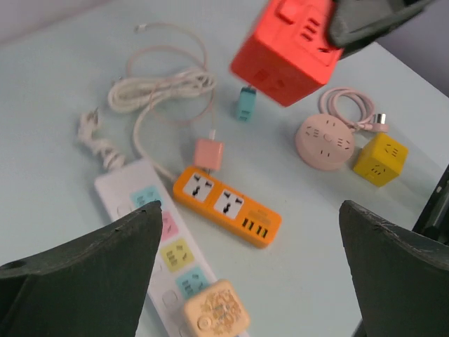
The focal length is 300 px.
### An arrow drawn on the photo from the pink plug adapter seen at column 324, row 138 to the long white power strip seen at column 130, row 186 points which way horizontally, left or right?
Left.

### To line the pink plug adapter seen at column 324, row 138 up horizontally with the long white power strip seen at column 130, row 186 in the image, which way should it slide, left or right?
Left.

### Making a two-panel strip of the small pink plug seen at column 208, row 147 and the red block seen at column 287, row 57 arranged as they are in the photo, which panel goes on the right, the small pink plug seen at column 208, row 147 or the red block seen at column 287, row 57?
The red block.

### If a bug swapped left and right in a detector, which object would it wrongly call the right one, the red block seen at column 287, row 57 or the small pink plug seen at column 208, row 147?
The small pink plug.

### If the lens is focused on the small pink plug seen at column 208, row 147, should I tell the photographer to turn the focus nearer or farther to sharpen the red block seen at column 287, row 57?
Nearer.

